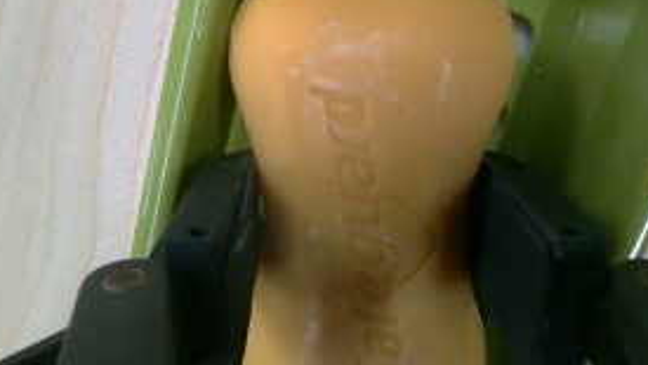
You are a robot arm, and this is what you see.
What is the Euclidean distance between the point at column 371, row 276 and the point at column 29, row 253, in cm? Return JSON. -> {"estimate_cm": 10.7}
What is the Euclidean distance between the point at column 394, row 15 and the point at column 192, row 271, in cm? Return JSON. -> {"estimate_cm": 4.4}
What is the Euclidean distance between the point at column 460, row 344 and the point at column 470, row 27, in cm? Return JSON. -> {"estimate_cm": 5.1}
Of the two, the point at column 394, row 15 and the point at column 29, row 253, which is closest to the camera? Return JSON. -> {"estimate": "point at column 394, row 15"}
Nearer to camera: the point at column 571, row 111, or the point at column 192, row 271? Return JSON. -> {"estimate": "point at column 192, row 271"}
